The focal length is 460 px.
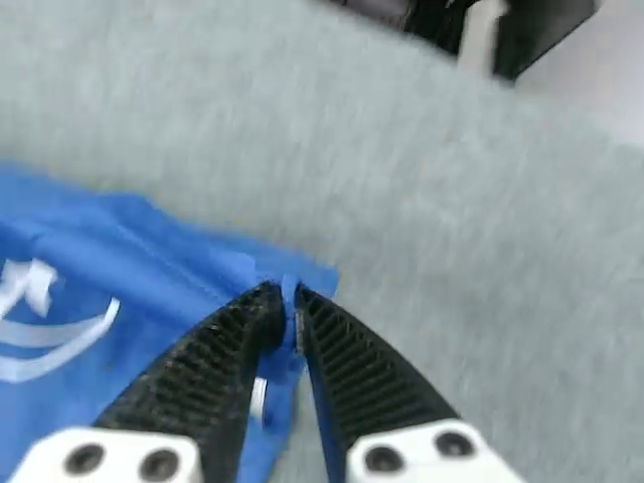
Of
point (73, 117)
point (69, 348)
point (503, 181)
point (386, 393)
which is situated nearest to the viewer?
point (386, 393)

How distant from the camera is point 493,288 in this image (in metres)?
0.32

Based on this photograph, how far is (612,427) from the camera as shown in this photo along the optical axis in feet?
1.06

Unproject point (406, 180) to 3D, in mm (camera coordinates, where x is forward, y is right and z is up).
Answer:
(324, 64, 39)

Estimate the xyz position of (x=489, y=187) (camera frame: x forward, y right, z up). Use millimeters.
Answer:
(339, 129, 35)

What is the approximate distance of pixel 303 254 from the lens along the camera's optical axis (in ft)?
0.97

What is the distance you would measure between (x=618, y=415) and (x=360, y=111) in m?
0.28

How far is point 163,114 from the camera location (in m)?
0.30

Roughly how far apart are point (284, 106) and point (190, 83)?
6.4 cm

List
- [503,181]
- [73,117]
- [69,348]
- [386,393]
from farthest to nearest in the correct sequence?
1. [503,181]
2. [73,117]
3. [69,348]
4. [386,393]

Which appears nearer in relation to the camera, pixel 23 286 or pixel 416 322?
pixel 23 286

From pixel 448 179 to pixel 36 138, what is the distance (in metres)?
0.27

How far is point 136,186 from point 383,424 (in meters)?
0.25

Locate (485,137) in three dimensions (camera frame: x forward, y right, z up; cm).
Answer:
(34.5, 12.8, 7.4)

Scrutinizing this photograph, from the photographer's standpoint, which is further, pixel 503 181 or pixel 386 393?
pixel 503 181

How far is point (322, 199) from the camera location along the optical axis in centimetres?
30.8

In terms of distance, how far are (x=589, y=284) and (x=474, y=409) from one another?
13.3 cm

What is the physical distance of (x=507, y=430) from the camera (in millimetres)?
303

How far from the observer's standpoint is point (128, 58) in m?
0.30

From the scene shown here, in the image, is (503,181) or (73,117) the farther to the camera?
(503,181)

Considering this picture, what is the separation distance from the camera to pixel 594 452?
1.036ft

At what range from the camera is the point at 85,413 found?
0.784 ft

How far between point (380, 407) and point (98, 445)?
50 mm
